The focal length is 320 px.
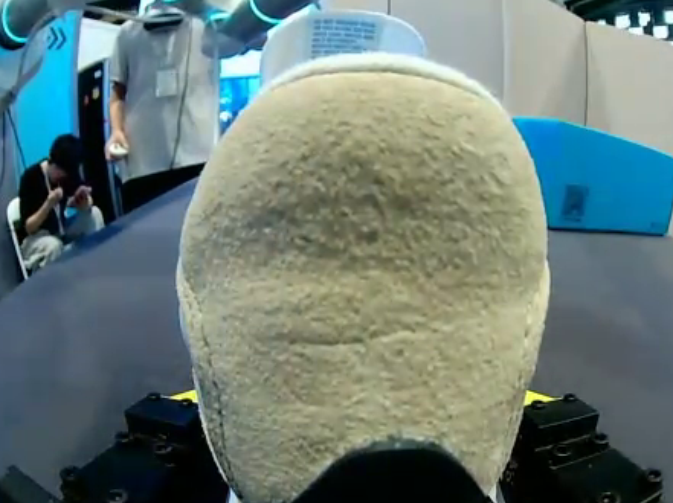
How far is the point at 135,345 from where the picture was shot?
16.6cm

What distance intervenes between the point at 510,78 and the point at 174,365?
197.8 cm

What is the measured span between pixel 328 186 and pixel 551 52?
2252mm

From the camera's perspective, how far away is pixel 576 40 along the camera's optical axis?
4.427ft

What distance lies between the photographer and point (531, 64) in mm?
1416

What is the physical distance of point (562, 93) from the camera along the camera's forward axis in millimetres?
1502

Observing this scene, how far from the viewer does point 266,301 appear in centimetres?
5.4

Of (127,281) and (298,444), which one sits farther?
(127,281)

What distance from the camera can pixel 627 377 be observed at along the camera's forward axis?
0.114m

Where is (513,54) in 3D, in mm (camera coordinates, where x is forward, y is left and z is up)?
(1384, -980, 1157)

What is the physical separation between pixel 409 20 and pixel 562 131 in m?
1.720

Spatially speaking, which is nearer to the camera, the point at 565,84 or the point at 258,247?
the point at 258,247

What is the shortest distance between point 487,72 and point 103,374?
1991 mm

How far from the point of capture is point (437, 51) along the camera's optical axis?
1.531m

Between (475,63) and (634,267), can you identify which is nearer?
(634,267)

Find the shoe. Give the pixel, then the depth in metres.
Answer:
(363,273), 0.052 metres

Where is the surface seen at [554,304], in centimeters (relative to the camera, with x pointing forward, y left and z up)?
(19.2, -15.7, -3.7)

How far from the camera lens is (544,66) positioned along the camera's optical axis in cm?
142.0
